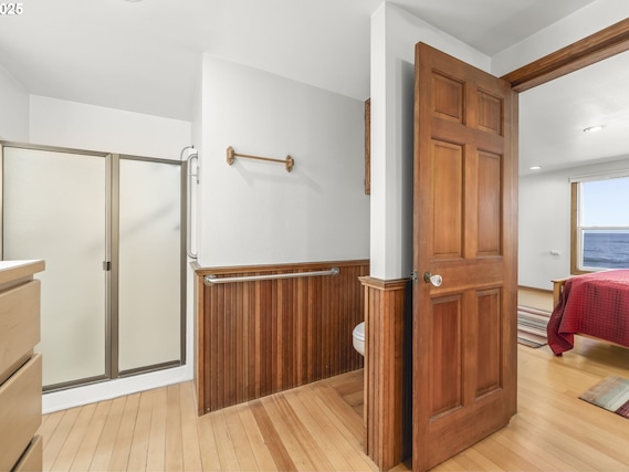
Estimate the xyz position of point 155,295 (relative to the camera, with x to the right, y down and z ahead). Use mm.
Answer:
(-1319, 498, 2500)

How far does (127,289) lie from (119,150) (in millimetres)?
1197

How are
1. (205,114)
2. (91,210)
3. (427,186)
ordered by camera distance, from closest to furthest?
1. (427,186)
2. (205,114)
3. (91,210)

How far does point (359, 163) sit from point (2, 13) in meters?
2.22

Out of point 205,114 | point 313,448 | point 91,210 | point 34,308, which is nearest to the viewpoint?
point 34,308

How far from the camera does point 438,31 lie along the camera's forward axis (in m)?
1.61

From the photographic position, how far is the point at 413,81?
150 cm

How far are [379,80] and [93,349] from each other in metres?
2.72

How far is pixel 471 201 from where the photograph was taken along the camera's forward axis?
1.48 metres

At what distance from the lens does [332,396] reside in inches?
81.6

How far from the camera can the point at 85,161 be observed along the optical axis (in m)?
2.28

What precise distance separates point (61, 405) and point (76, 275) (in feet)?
2.86

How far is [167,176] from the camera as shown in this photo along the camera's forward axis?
256cm

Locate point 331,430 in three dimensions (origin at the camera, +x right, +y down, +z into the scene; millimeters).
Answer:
(103, 1143, 1717)

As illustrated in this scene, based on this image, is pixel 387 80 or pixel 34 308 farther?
pixel 387 80

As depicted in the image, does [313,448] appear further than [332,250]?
No

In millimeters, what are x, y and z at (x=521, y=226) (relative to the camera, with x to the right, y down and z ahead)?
(4316, -208, 5911)

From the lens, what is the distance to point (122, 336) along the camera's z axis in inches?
93.8

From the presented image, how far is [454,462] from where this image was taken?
1.43 meters

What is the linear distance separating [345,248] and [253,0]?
1.68 meters

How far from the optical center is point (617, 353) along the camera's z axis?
2.73 metres

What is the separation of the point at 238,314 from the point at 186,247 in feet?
3.03

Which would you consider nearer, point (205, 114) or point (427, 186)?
point (427, 186)
